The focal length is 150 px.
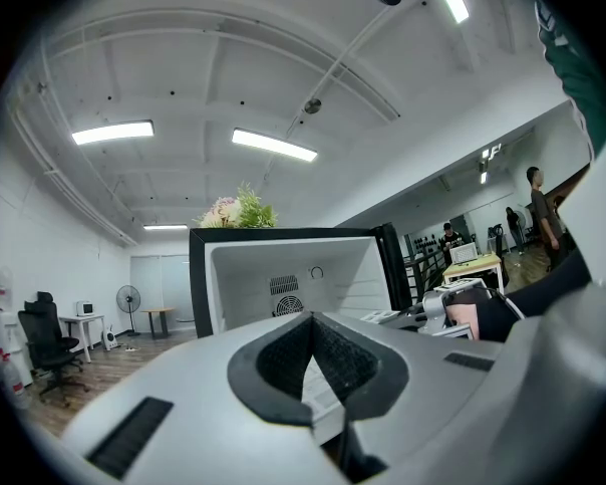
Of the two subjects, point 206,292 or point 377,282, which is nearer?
point 206,292

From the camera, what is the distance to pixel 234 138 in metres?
1.489

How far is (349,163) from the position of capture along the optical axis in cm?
296.1

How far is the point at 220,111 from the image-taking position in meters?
1.708

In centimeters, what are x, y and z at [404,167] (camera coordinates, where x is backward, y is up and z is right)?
(-204.0, 124.1, 167.7)

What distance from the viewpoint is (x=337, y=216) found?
133.88 inches

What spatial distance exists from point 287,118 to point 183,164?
2298mm

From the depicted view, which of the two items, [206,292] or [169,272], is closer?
[206,292]

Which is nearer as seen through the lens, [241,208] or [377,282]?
[241,208]

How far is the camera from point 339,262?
0.471 metres

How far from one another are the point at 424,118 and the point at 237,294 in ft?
10.590

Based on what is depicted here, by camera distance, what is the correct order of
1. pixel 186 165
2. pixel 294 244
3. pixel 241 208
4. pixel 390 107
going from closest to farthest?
pixel 241 208 < pixel 294 244 < pixel 390 107 < pixel 186 165

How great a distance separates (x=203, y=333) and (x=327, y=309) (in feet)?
1.289

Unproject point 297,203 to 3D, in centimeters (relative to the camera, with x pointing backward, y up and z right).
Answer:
(-471.0, 124.8, -17.9)

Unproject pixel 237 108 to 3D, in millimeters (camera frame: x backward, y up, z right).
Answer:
(-1746, 2030, -1023)

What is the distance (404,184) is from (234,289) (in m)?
2.740

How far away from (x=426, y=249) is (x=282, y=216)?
18.452ft

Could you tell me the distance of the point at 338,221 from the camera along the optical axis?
3.379 m

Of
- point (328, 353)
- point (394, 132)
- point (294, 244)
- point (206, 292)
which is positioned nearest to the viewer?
point (328, 353)

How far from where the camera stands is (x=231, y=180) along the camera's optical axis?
3347mm

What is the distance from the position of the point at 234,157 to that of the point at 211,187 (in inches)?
48.14

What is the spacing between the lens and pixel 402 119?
187.8 cm

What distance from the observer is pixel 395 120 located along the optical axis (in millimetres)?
1986
